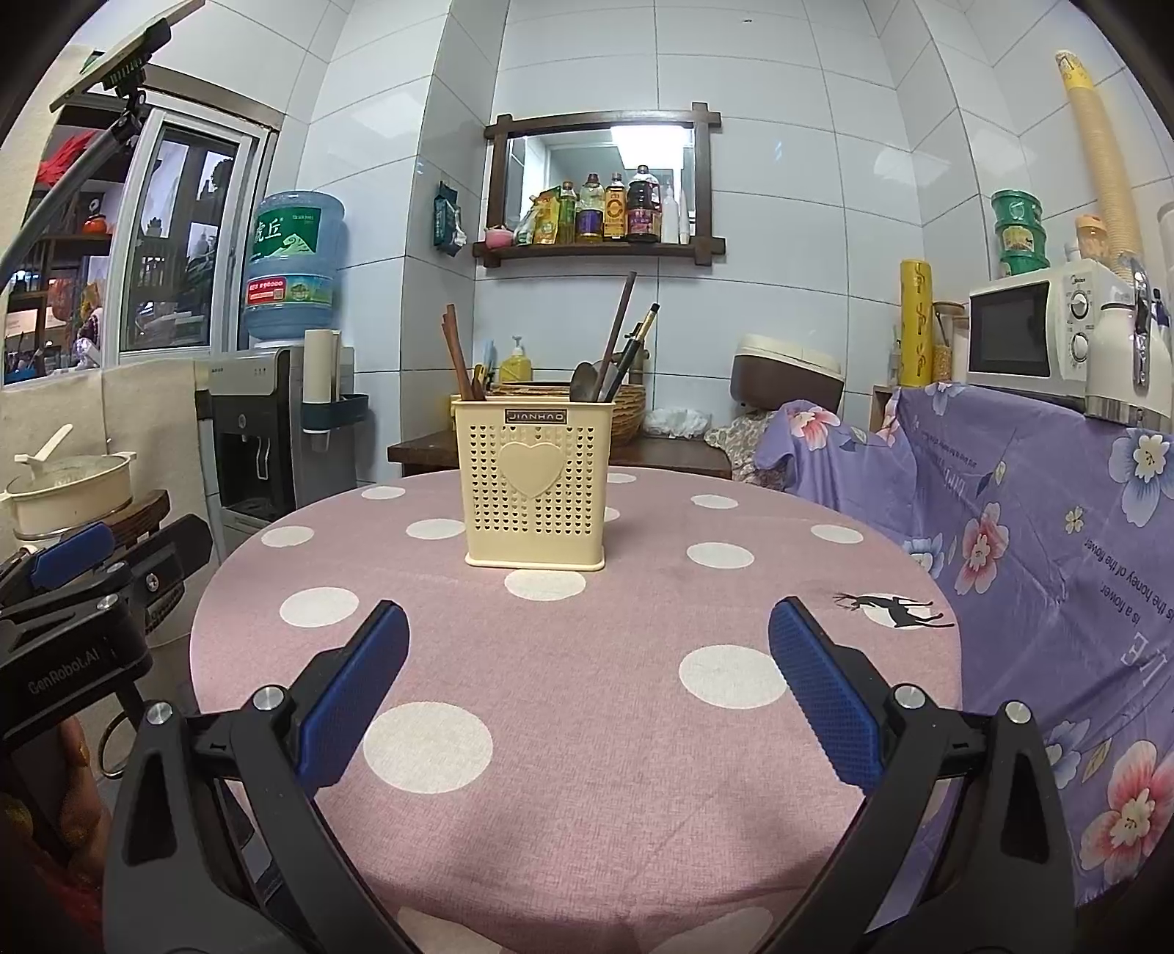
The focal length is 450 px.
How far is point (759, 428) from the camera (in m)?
1.032
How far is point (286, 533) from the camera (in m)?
0.451
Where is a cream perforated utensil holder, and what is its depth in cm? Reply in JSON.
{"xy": [532, 455], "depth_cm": 38.6}
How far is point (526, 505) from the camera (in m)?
0.400
